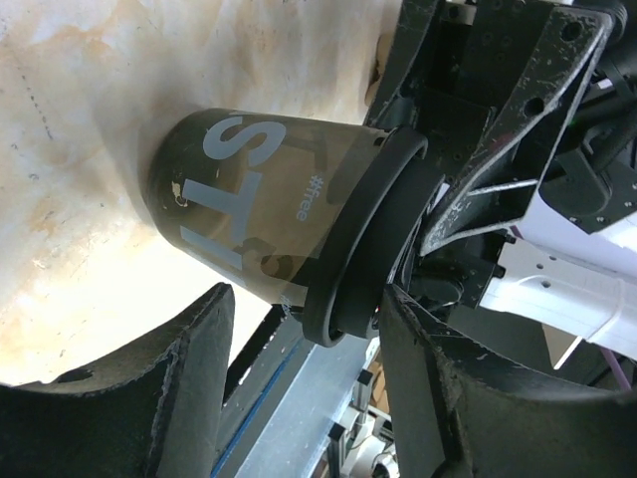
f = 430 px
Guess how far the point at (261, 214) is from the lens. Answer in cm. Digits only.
14.8
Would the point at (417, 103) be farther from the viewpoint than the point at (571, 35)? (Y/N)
Y
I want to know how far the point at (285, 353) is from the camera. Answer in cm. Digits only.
42.1
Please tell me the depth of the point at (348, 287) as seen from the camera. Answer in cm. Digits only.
13.8
